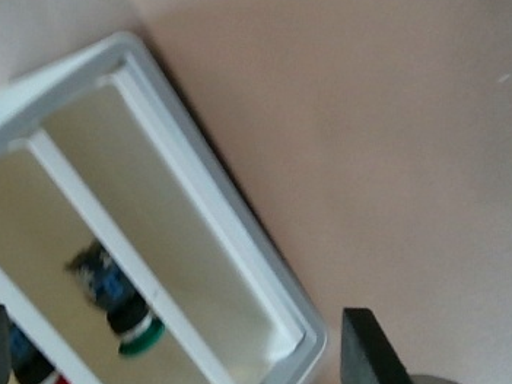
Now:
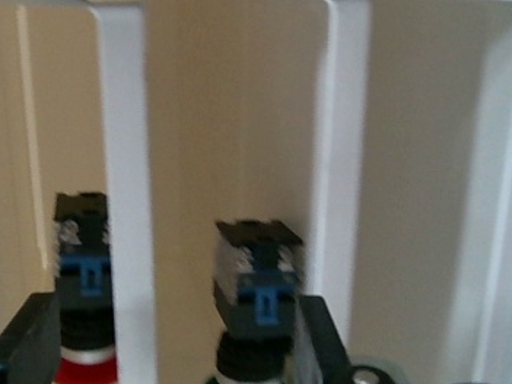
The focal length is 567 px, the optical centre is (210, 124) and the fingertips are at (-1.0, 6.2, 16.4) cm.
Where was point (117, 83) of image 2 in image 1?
out of view
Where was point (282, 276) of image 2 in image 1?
[109, 267]
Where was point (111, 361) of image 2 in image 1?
[59, 376]
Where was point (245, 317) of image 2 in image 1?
[108, 300]
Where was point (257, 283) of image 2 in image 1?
[101, 279]
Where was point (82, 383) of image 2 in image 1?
out of view
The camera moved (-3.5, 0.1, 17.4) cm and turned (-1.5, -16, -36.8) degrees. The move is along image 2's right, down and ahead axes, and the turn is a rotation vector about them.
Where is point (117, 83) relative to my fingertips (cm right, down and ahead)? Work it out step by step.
Match in image 1: out of view, so can't triangulate
Depth ≈ 14.5 cm
Right of the camera = (x - centre x) × depth / focal length = (117 - 210) × 14.5 / 567 = -2.4 cm
Down from the camera = (y - centre y) × depth / focal length = (83 - 124) × 14.5 / 567 = -1.0 cm
From the fingertips = (right, down, depth) - fingertips = (-2.4, -1.0, 14.5) - (-1.0, 6.2, 16.4) = (-1.4, -7.2, -1.9) cm
Would the fingertips close on that exact spot? no
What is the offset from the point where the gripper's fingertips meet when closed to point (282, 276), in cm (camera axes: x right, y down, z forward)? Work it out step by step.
Match in image 1: (109, 267)
Lens distortion: small
Corrected for the turn = (109, 267) rotated by (1.5, 16, 36.8) degrees = (199, 211)
Parallax in x = 199 - 282 = -83 px
Pixels from centre = 199 - 210 = -11 px
Depth = (focal length × move right - pixels from centre × move ahead) / parallax = (567 × (-3.5) - (-11) × 17.4) / (-83) = (-1984.5 - (-191.4)) / (-83) = -1793.1 / (-83) = 21.6 cm
Right of the camera = (x - centre x) × depth / focal length = (282 - 210) × 21.6 / 567 = 2.7 cm
Down from the camera = (y - centre y) × depth / focal length = (276 - 124) × 21.6 / 567 = 5.8 cm
From the fingertips = (right, down, depth) - fingertips = (2.7, 5.8, 21.6) - (-1.0, 6.2, 16.4) = (3.7, -0.4, 5.2) cm
Would the fingertips close on that exact spot? no
